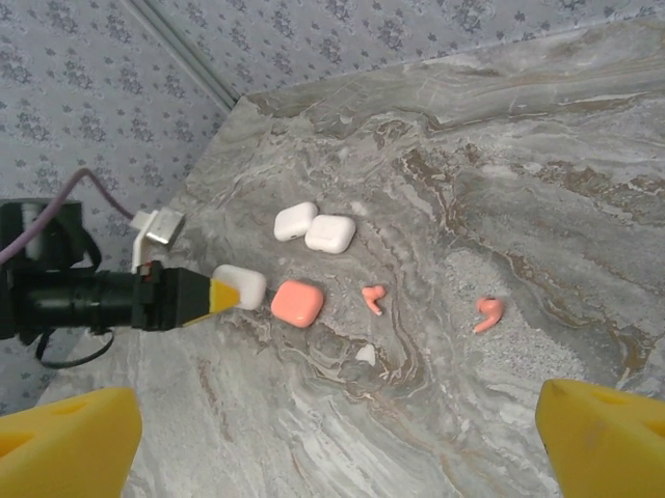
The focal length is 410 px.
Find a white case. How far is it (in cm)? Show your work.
Pixel: (328, 233)
Endpoints: (326, 251), (333, 215)
Size in the image = √((333 − 326)² + (251 − 215)²) = 37 px
True size ≈ 4.2 cm
Depth = focal length × true size ÷ size in the image = 410 × 4.2 ÷ 37 = 46.5 cm
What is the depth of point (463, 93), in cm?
48.7
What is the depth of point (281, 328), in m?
0.443
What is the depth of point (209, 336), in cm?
49.8
